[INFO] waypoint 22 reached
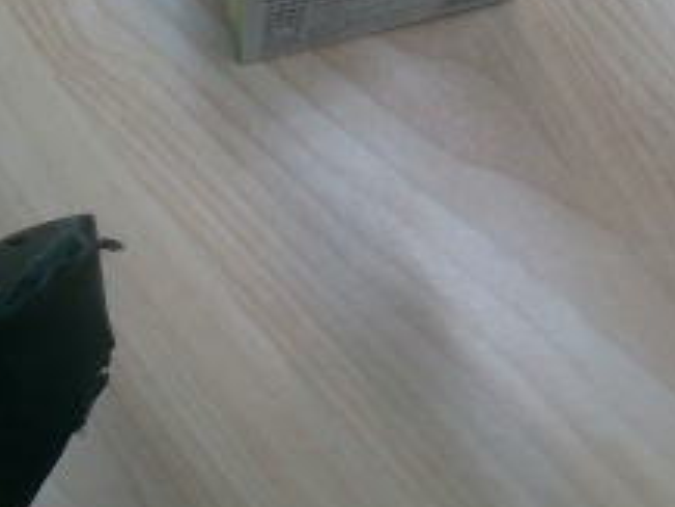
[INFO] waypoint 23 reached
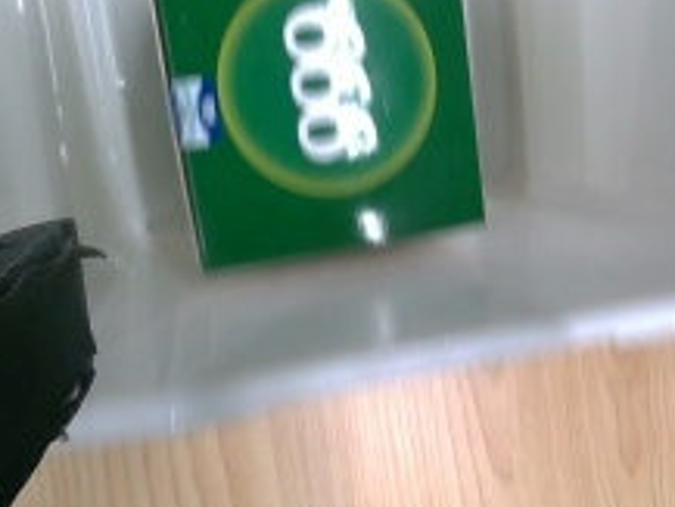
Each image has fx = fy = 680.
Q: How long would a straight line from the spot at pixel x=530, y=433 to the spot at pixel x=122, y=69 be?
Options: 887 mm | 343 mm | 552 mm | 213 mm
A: 213 mm
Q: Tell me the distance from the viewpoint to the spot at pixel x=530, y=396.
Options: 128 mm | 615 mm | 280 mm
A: 280 mm
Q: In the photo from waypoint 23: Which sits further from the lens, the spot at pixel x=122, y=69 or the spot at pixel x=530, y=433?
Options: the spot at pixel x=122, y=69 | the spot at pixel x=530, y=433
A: the spot at pixel x=530, y=433
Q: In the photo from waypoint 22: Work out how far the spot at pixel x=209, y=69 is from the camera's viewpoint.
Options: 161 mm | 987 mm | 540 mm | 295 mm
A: 161 mm
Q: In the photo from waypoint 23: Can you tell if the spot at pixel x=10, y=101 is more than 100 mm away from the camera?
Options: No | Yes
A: Yes
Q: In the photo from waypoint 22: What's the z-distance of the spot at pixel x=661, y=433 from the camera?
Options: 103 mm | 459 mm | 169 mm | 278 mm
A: 169 mm
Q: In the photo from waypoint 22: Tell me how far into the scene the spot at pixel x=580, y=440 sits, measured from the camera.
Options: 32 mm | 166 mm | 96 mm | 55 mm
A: 166 mm
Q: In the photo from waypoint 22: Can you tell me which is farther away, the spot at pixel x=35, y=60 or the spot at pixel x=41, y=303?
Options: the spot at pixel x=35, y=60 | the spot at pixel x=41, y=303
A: the spot at pixel x=35, y=60
